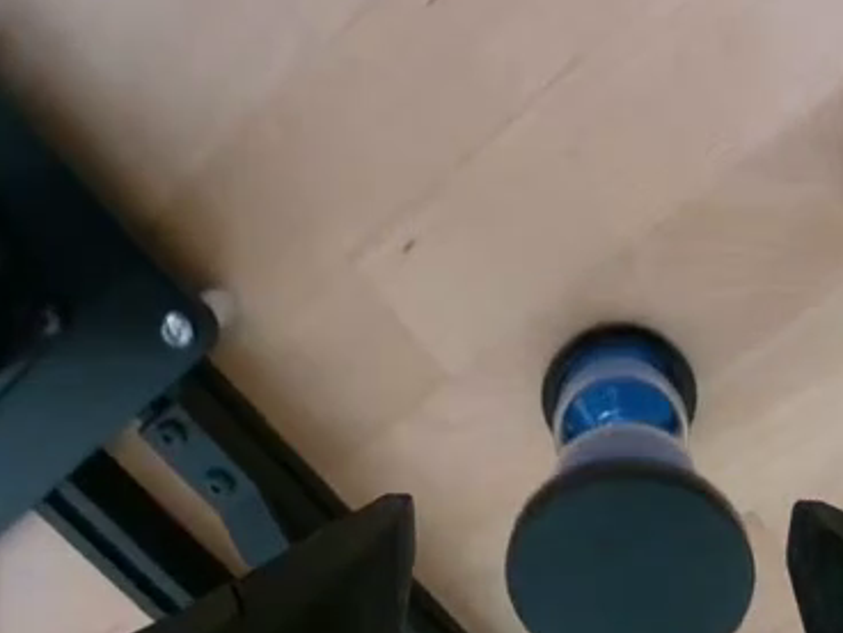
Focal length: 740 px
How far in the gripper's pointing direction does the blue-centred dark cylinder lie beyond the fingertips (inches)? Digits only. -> 0.7
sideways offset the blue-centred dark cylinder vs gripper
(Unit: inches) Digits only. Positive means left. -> -0.3
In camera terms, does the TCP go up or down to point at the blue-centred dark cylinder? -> down
